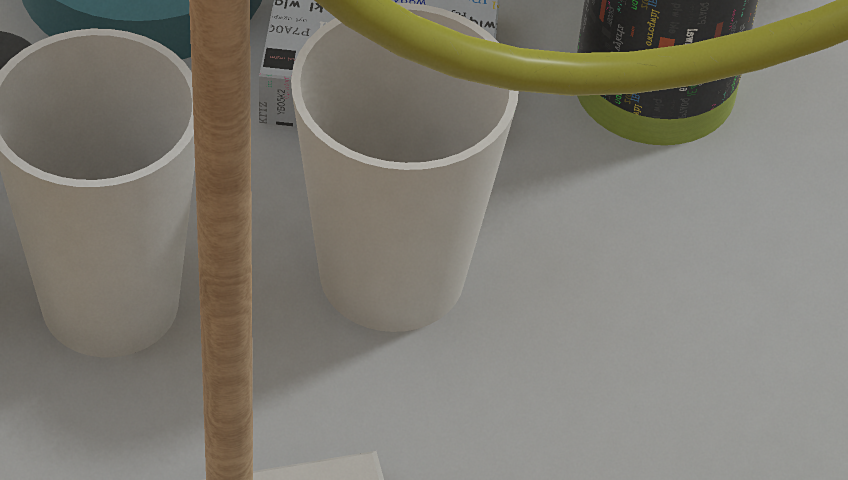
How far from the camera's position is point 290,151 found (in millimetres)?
883

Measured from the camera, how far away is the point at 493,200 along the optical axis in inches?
34.36

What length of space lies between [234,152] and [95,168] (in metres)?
0.24

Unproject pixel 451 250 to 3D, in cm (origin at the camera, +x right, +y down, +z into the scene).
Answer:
(0.9, 0.4, 79.8)

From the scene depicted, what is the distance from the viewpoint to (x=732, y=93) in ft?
2.93

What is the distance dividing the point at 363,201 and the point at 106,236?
8.4 centimetres

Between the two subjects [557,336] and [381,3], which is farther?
[557,336]

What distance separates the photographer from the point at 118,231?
29.69 inches

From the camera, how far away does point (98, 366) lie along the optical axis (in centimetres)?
81.5

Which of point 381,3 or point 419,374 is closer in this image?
point 381,3

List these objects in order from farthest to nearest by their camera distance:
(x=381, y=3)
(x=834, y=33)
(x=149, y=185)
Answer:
1. (x=149, y=185)
2. (x=834, y=33)
3. (x=381, y=3)

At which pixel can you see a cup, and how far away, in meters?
(102, 226), 0.750 meters

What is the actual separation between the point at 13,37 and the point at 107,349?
0.13 m

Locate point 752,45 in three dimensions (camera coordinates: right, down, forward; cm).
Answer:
(8.5, -5.0, 60.6)

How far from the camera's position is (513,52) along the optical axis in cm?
59.0

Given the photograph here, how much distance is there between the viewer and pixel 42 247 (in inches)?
30.28

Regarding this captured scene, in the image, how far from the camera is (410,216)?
76.9 centimetres

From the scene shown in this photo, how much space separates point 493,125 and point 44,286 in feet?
0.53
